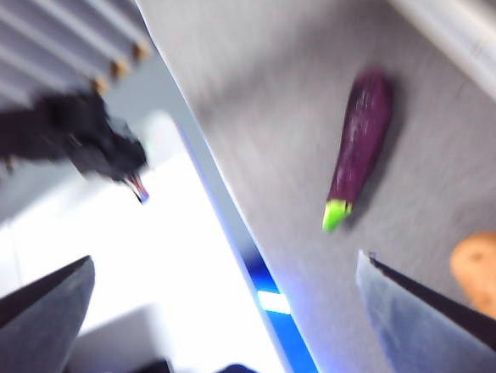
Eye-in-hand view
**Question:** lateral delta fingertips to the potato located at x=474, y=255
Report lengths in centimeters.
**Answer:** Roughly 18.4 cm to the right.

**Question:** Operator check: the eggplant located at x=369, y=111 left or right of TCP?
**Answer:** I'd say right.

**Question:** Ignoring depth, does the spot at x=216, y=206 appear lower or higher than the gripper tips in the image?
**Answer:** In the image, the spot at x=216, y=206 appears higher than the gripper tips.

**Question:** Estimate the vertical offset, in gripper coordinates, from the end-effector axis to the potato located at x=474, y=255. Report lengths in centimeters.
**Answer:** Shift 7.8 cm down.

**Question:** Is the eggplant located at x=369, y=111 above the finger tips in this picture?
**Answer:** Yes.

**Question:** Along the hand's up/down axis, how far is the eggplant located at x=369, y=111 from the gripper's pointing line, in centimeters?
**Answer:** Moving 1.0 cm up aligns it.

